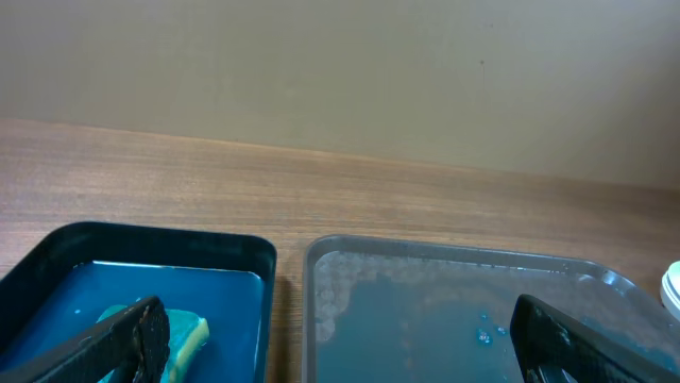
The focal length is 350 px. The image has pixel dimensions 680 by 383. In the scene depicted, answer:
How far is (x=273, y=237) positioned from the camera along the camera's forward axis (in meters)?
0.391

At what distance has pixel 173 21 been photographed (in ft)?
1.581

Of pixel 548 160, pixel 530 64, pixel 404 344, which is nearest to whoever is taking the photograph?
pixel 404 344

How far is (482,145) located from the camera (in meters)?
0.670

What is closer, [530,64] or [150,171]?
[150,171]

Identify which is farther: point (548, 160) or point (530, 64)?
point (548, 160)

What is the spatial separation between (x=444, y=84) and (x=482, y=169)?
0.204 meters

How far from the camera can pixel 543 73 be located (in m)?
0.607

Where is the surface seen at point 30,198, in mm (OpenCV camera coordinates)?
(-338, 6, 371)

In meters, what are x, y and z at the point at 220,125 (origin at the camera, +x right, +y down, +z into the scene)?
(-0.200, -0.112, 0.571)

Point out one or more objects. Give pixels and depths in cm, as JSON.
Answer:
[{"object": "blue tray", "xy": [160, 239], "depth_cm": 30.6}, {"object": "grey tray", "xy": [457, 253], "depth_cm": 41.0}, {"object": "sponge", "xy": [189, 330], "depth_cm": 23.8}]

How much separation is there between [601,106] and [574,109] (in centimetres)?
5.9

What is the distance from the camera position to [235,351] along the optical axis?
0.262 m

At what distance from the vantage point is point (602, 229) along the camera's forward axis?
1.860 feet

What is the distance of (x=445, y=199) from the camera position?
21.77 inches

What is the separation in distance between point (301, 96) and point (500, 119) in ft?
1.229

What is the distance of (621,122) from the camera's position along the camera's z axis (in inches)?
27.14

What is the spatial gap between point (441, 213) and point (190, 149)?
39.7 centimetres
